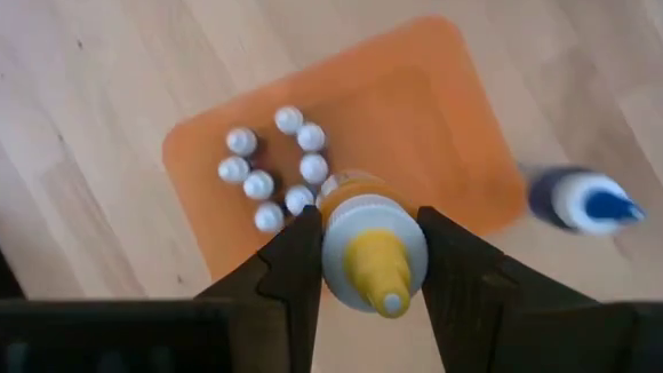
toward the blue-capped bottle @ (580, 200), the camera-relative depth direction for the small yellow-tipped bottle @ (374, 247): farther
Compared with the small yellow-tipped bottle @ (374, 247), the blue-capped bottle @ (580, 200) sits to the right in the photo.
